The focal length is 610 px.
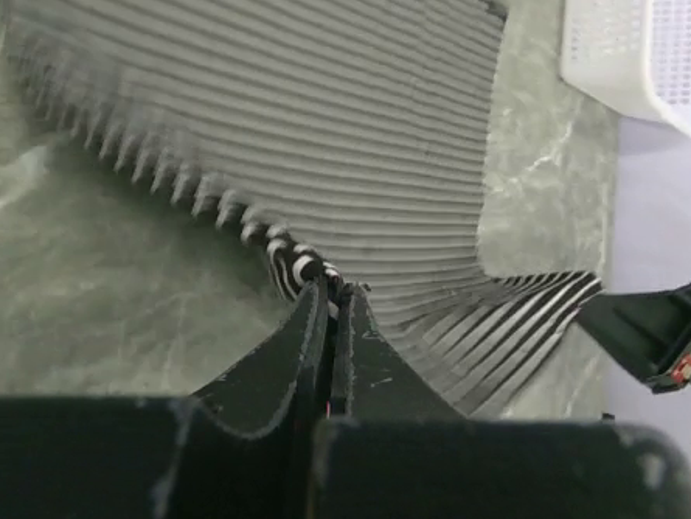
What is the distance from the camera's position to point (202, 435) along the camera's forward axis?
40mm

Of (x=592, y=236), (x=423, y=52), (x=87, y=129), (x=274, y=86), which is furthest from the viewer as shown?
(x=592, y=236)

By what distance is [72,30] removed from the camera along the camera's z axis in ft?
0.877

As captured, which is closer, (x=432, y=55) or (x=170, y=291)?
(x=170, y=291)

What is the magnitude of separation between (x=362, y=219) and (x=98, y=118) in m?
0.188

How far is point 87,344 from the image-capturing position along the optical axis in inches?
11.64

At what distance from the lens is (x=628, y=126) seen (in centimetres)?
79.9

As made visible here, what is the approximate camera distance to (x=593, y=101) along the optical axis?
70.6cm

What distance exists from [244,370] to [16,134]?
0.737 ft

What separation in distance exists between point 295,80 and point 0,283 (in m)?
0.193

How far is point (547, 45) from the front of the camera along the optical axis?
612 millimetres

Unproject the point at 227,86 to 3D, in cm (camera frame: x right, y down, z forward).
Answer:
(-6.4, -9.4, 32.8)

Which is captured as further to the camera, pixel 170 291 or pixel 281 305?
pixel 281 305

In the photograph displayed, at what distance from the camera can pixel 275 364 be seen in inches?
3.70

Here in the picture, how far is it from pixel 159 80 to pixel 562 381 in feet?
1.884

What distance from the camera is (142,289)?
31.3cm

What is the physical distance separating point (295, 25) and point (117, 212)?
153 millimetres

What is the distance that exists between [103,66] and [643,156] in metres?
0.721

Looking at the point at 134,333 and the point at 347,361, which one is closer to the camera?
the point at 347,361

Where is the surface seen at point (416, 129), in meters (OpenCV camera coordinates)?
(0.054, -0.098, 0.454)

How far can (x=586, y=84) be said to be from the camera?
62.7cm

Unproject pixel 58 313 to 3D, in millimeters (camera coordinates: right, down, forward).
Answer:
(-132, 24, 285)

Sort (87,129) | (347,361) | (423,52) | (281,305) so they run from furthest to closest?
(423,52) → (281,305) → (87,129) → (347,361)
